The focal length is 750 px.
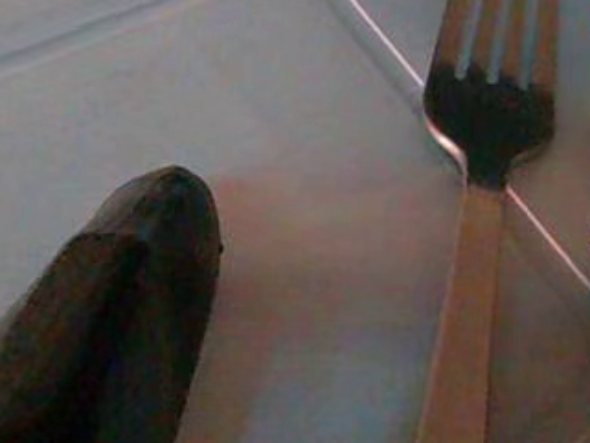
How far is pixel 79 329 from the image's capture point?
6.7 centimetres

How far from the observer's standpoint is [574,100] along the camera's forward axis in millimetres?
130

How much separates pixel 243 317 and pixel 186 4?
67 mm

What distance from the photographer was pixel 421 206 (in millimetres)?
110

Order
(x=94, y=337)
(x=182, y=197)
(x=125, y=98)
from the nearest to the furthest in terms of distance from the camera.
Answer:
(x=94, y=337)
(x=182, y=197)
(x=125, y=98)

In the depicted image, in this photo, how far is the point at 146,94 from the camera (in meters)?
0.127

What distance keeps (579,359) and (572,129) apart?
47 millimetres

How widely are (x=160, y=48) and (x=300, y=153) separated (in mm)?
35

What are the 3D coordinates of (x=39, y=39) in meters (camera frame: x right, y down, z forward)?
(-0.046, -0.033, 0.136)

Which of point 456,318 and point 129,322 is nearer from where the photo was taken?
point 129,322

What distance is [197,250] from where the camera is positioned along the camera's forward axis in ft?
0.285

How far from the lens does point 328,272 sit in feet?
0.343

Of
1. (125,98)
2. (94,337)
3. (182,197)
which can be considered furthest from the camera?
(125,98)

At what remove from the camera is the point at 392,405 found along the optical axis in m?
0.093

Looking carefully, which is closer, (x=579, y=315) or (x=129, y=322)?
(x=129, y=322)

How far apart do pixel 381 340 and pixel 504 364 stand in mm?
16

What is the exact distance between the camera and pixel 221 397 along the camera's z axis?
0.096 meters

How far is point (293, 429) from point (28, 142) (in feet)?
0.209

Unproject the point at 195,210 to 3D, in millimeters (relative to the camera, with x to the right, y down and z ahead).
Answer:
(-11, -1, 89)

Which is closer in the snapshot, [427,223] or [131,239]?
[131,239]

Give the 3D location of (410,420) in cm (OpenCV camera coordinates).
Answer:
(1.4, 2.4, 9.2)

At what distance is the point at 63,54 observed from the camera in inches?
5.25
